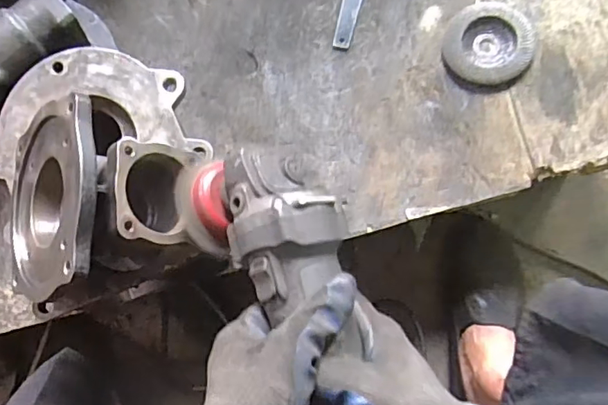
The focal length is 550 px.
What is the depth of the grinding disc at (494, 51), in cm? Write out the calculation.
Edges: (441, 44), (537, 44)
Actual size ~ 10.8 cm
Apparent size = 537 - 441 = 96 px
Depth = focal length * actual size / apparent size = 550 * 10.8 / 96 = 61.9 cm
